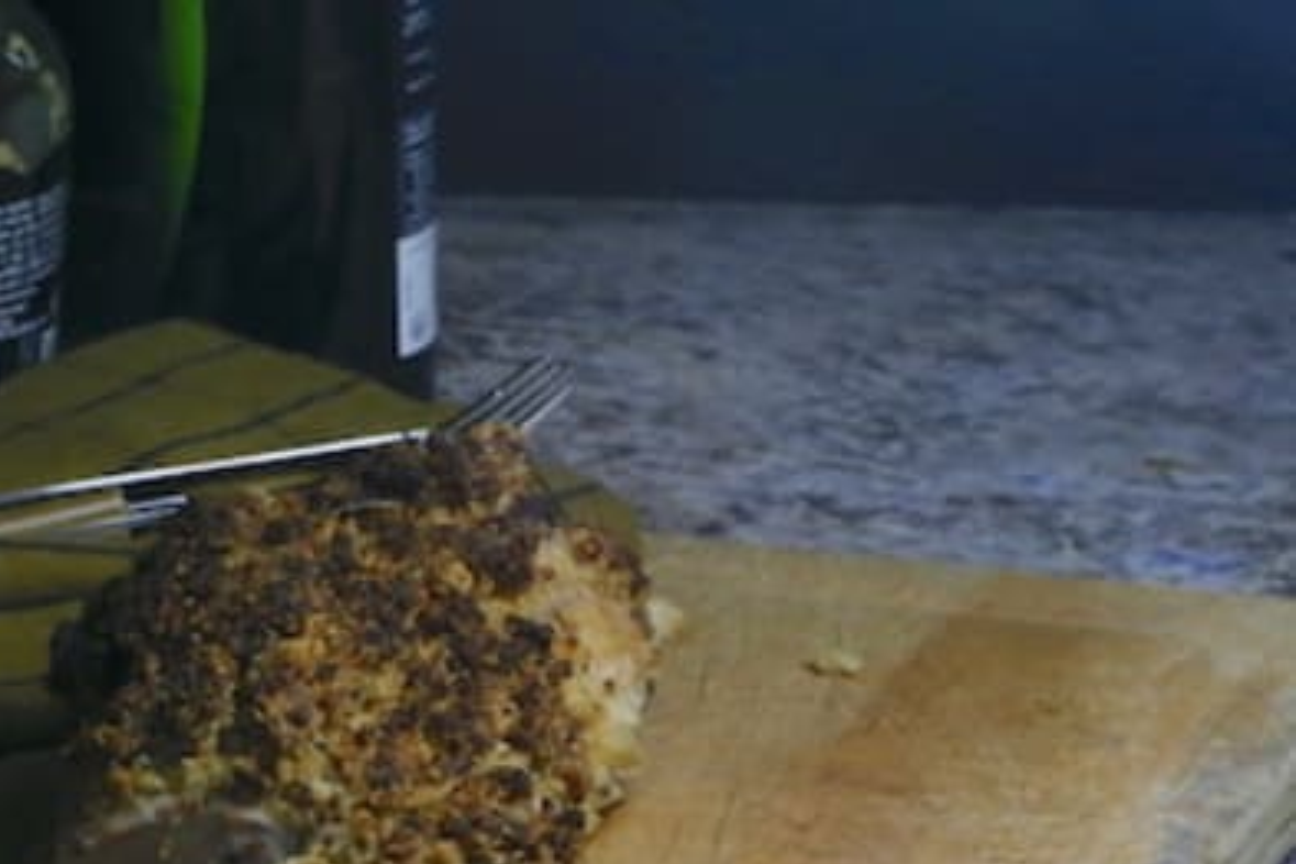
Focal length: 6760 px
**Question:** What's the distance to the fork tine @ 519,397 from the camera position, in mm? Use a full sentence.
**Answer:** The distance from the camera to the fork tine @ 519,397 is 1308 millimetres.

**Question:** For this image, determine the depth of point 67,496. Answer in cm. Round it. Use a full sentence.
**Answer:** The distance between the lens and point 67,496 is 126 centimetres.

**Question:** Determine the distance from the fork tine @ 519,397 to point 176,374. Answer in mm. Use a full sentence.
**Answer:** The Euclidean distance from the fork tine @ 519,397 to point 176,374 measures 69 millimetres.

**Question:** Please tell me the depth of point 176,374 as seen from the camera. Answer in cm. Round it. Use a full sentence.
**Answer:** The estimated depth of point 176,374 from the camera is 133 centimetres.

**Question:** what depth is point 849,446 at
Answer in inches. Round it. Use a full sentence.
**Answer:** The distance between the lens and point 849,446 is 56 inches.

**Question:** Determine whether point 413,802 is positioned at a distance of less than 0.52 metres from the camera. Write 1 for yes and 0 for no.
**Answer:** 0

